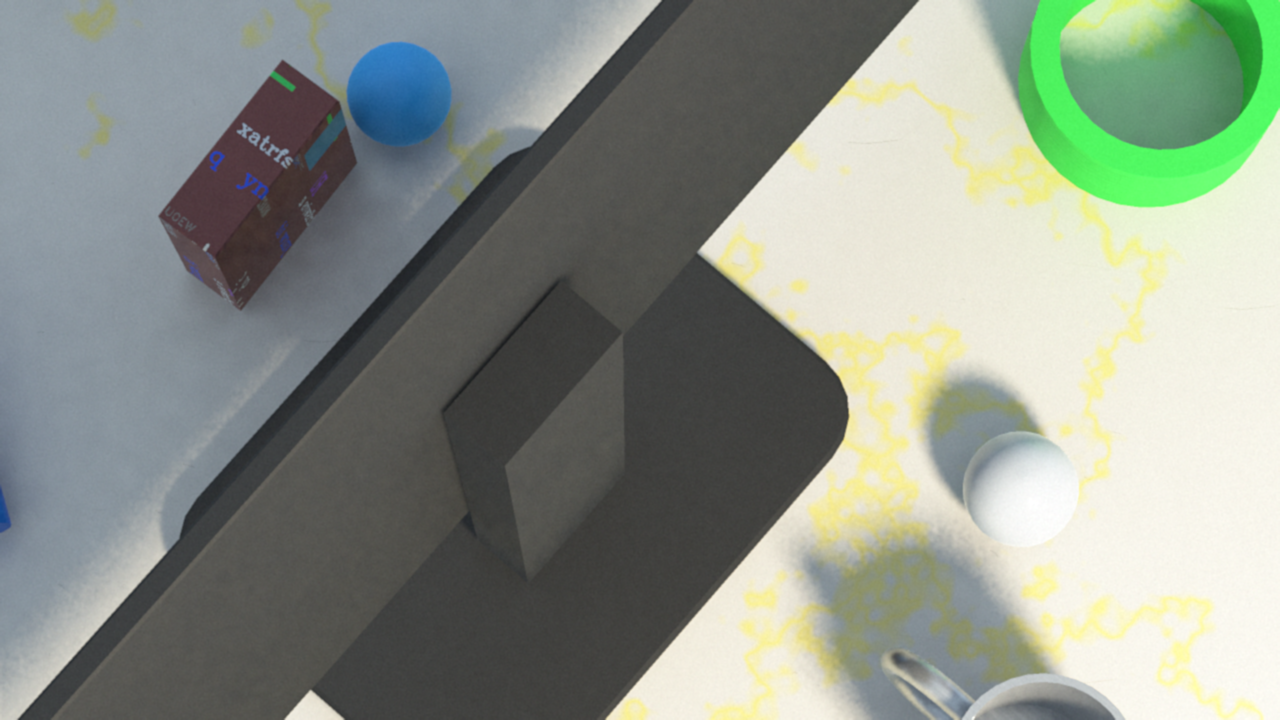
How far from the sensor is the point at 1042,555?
1479 mm

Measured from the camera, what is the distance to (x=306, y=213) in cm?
148.6

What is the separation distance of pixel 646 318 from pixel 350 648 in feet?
0.547

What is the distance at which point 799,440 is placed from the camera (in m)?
1.477

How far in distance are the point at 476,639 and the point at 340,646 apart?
0.093m

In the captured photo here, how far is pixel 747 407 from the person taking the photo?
58.26 inches

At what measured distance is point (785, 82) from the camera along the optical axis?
1.316 metres

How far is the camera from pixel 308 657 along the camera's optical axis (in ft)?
4.388

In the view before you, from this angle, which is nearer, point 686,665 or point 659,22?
point 659,22

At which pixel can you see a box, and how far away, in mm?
(260,185), 1409 mm

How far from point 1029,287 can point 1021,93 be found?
7.5 cm

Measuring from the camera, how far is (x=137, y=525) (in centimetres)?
148.1

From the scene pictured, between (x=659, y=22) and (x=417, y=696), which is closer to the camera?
(x=659, y=22)

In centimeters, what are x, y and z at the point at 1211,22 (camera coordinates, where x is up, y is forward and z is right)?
(13.0, 151.9, 22.1)

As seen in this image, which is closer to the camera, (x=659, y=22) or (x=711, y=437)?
(x=659, y=22)

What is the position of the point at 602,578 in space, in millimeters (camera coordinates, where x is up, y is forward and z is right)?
(-82, 1467, -14)

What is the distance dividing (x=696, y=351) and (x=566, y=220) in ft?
1.096

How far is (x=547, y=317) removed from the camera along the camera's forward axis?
1211 millimetres
